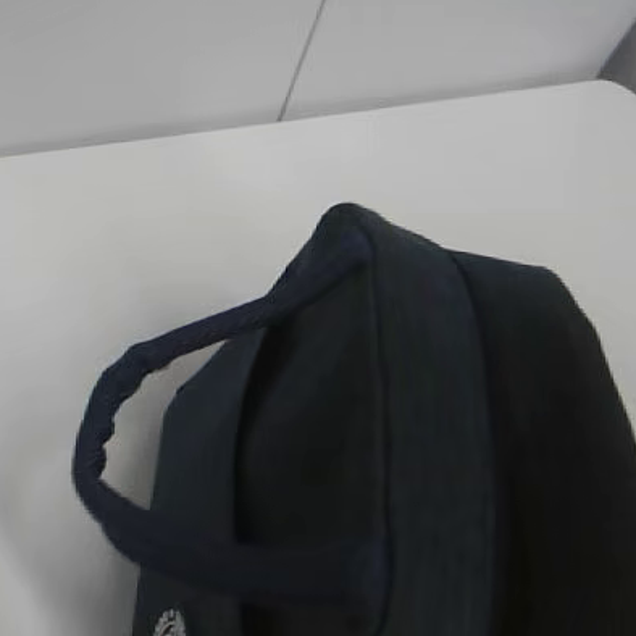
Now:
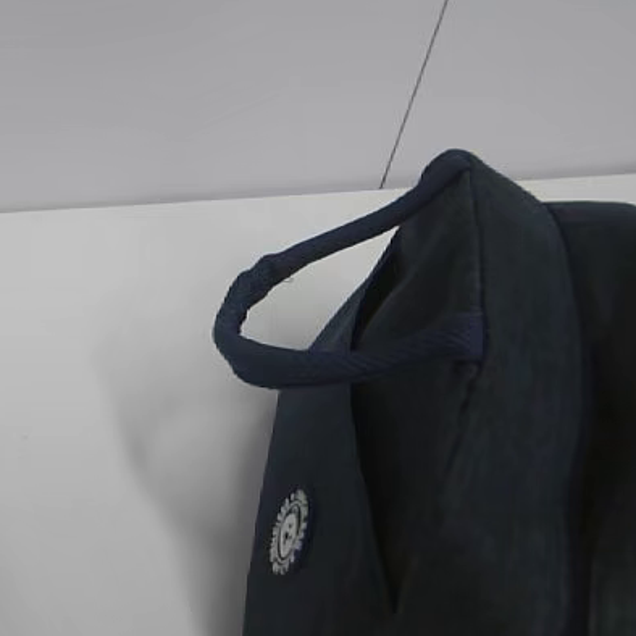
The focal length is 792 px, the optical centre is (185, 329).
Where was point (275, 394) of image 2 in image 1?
[158, 410]
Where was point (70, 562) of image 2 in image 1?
out of view
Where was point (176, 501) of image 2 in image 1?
[48, 564]
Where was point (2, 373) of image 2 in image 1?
out of view
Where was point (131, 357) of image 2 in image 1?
out of view
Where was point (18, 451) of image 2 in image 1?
out of view
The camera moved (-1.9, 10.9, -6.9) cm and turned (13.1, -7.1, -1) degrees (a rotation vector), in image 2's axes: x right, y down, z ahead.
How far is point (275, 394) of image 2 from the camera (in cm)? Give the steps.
In image 1: (158, 410)
Lens distortion: small
Without the rotation = (158, 410) rotated by (-13.1, 7.1, 1) degrees = (255, 602)
Parallax in y = 602 - 394 = 208 px
Pixels from centre = 602 - 329 = 273 px
Depth = (focal length × move down - pixels from centre × move ahead) / parallax = (792 × 10.9 - 273 × (-6.9)) / 208 = (8632.8 - (-1883.7)) / 208 = 10516.5 / 208 = 50.6 cm
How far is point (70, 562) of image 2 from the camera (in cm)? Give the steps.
In image 1: out of view, so can't triangulate
Depth ≈ 39.3 cm
